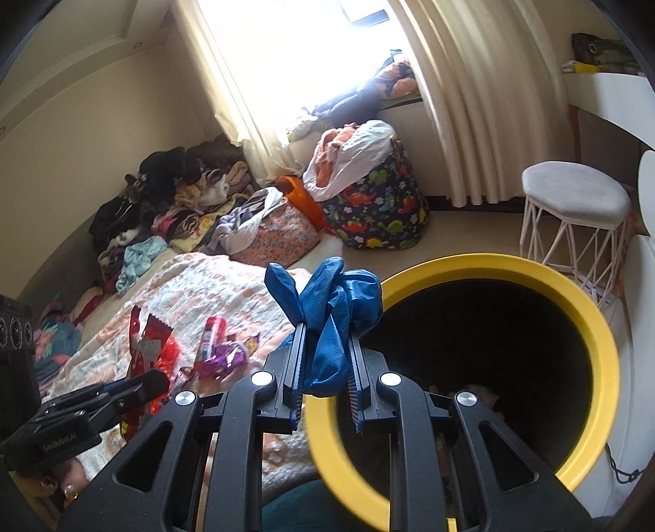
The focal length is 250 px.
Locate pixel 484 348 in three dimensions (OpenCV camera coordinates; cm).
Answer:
(20.2, 10.2, 26.1)

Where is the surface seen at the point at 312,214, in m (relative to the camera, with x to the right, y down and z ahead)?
(-0.087, -0.366, 1.671)

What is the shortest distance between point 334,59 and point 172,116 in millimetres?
1844

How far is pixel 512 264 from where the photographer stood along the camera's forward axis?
0.212 m

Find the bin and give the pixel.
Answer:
(594, 327)

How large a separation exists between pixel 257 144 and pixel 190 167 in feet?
1.671

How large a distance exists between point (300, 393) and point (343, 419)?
0.440ft

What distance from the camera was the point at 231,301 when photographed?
1.315 feet

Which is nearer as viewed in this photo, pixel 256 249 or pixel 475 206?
pixel 475 206

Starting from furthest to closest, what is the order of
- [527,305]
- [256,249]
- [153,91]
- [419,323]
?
[153,91] > [256,249] > [419,323] > [527,305]

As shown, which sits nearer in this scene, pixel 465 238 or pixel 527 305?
pixel 527 305

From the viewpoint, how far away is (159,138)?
1896 mm

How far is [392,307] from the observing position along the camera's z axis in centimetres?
26.1

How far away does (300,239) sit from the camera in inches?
60.55

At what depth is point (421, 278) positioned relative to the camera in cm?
25.9

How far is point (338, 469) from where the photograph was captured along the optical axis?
0.422 feet

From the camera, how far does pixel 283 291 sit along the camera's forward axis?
12.4 centimetres

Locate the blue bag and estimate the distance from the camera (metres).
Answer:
[328,311], 0.115 metres

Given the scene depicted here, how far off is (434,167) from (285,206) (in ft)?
3.002
